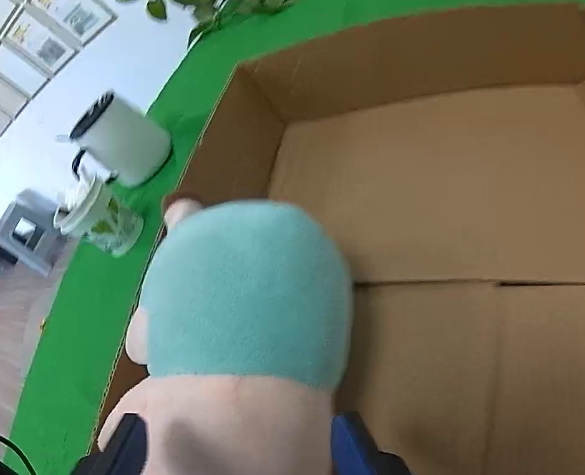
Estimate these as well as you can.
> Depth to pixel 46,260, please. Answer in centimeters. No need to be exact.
241
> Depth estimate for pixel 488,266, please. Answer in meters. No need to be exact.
0.20
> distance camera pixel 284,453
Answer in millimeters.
121
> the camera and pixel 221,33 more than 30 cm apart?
yes
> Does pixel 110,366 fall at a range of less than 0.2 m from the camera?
no
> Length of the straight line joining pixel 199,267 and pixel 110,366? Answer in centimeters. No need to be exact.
23
